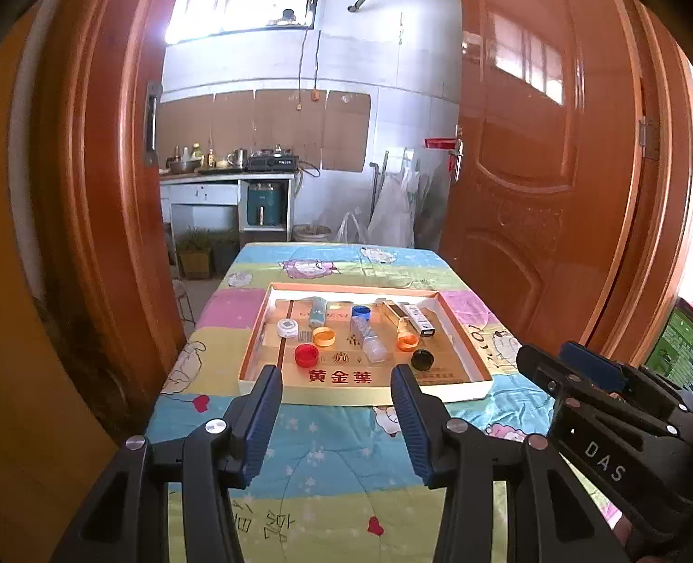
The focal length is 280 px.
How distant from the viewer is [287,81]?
5.738 feet

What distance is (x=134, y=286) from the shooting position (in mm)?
240

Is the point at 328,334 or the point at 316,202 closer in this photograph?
the point at 328,334

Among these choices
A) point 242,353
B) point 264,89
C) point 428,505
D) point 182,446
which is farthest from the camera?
point 264,89

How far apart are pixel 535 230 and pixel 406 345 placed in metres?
0.578

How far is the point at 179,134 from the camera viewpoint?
70.50 inches

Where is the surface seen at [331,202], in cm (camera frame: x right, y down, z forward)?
(-11.3, -62.3, 216.3)

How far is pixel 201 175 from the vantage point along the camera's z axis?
152.0 centimetres

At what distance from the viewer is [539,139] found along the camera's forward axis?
23.15 inches

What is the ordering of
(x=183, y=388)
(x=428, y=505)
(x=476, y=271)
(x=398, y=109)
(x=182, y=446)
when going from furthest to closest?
1. (x=398, y=109)
2. (x=476, y=271)
3. (x=183, y=388)
4. (x=428, y=505)
5. (x=182, y=446)

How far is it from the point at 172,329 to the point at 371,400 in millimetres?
267

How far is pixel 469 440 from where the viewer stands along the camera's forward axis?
0.216 feet

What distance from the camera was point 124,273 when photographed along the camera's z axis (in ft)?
0.726

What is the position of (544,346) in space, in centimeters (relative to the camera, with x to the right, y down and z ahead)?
(53.5, 16.6, 61.3)

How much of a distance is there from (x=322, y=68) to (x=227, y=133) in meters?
0.902

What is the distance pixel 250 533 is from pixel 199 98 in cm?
252.7

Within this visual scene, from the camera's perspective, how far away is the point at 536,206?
645 millimetres

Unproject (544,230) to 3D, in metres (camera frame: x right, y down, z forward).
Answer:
(0.535, -0.146, 0.621)

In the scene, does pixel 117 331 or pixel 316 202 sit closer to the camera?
pixel 117 331

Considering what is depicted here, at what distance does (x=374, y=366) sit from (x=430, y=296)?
20.4 centimetres

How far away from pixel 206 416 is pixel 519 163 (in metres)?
0.954

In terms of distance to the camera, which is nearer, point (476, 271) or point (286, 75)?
point (476, 271)

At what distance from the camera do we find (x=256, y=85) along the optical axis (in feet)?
5.667
